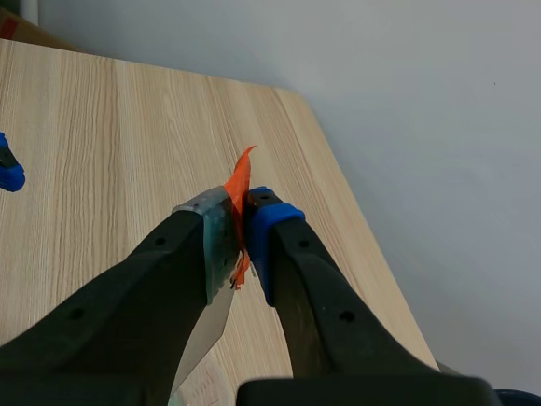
- farther item, the point at column 535, row 342 vs the point at column 62, row 87: point at column 535, row 342
- farther item, the point at column 404, row 133 vs the point at column 335, row 224: point at column 404, row 133
- farther item, the point at column 409, row 138 vs the point at column 523, row 311: point at column 523, row 311
- depth at the point at column 21, row 309 (m): 0.364
- the point at column 335, row 224 → the point at column 535, row 342 length (m): 0.950
